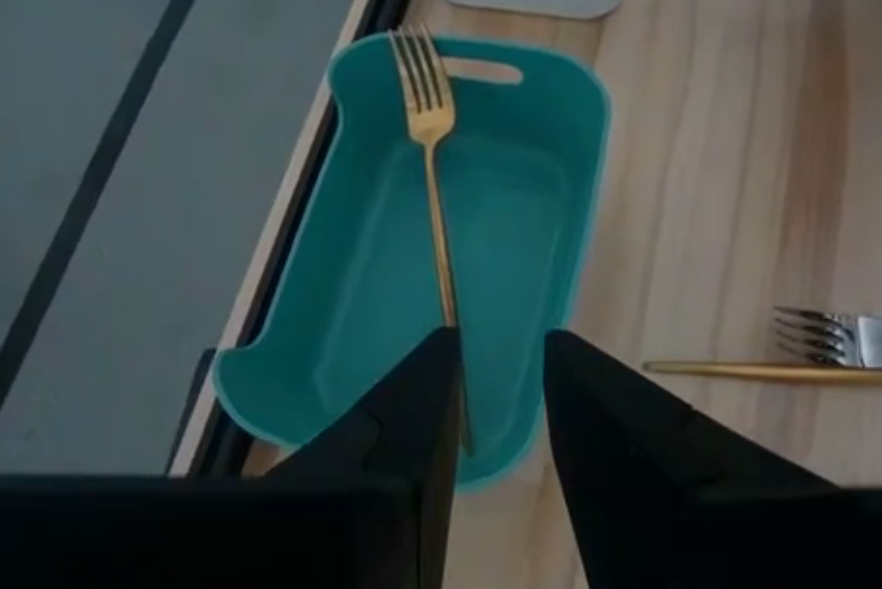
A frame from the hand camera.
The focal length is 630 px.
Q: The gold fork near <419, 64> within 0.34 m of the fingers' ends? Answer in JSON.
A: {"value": true}
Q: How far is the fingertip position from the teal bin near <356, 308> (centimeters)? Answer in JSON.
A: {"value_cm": 24.9}
